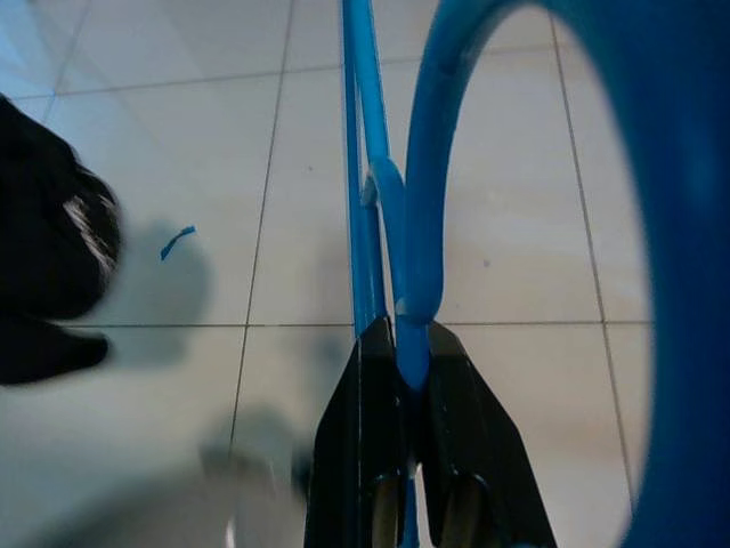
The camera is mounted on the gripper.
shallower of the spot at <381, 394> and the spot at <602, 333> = the spot at <381, 394>
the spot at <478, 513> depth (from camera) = 0.06 m
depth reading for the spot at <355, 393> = 0.07 m
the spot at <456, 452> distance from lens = 0.07 m
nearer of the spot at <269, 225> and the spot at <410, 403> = the spot at <410, 403>
